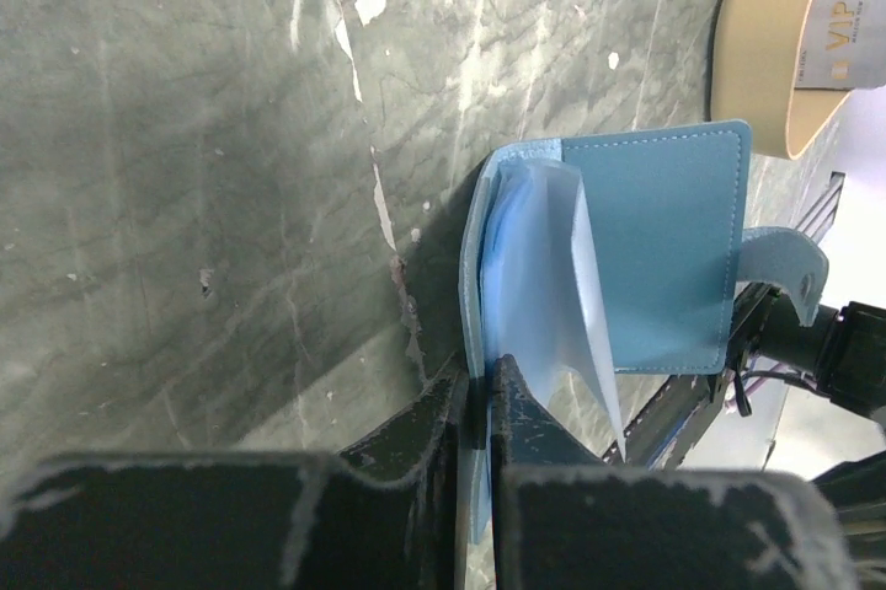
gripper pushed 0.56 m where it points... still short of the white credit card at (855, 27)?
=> No
